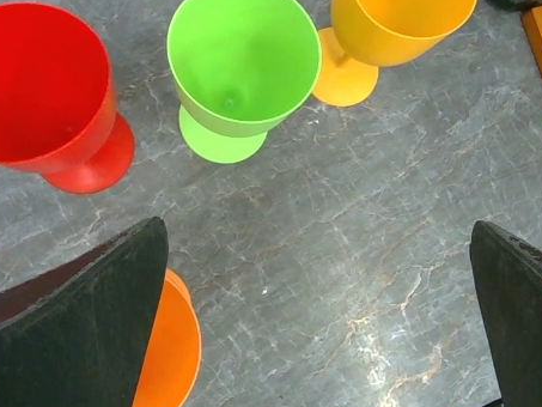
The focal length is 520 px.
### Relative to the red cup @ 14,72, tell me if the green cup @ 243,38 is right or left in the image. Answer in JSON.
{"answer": "right"}

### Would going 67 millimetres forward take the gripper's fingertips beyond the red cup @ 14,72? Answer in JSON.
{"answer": false}

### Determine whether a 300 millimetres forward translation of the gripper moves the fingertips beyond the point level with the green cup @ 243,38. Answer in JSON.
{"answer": true}

